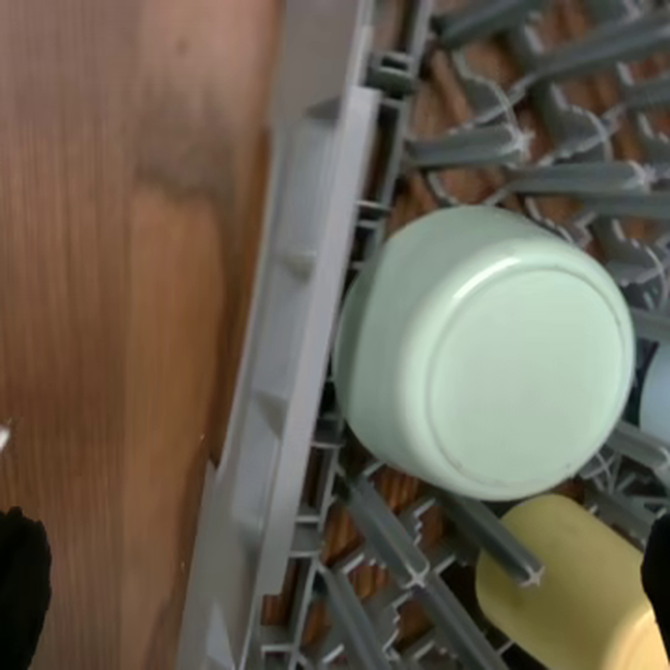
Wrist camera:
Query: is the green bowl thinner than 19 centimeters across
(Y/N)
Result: Y
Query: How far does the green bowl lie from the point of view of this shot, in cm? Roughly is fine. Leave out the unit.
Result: 21
